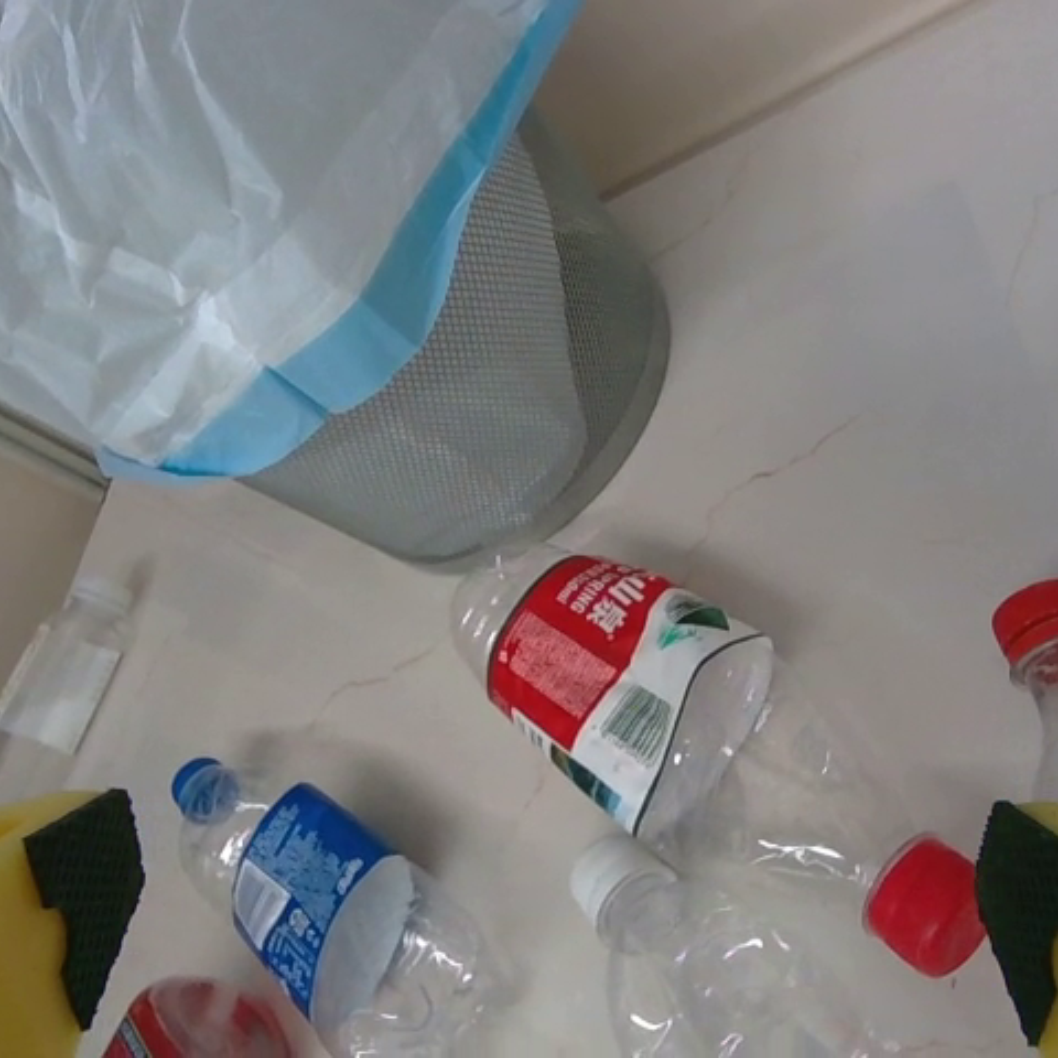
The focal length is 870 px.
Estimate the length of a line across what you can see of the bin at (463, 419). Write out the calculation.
True size ≈ 19.6 cm
Edges: (375, 546), (619, 230)
Size in pixels = √((619 - 375)² + (546 - 230)²) = 399 px
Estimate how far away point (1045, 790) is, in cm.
24.2
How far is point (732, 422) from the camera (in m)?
0.39
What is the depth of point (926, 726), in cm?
28.0
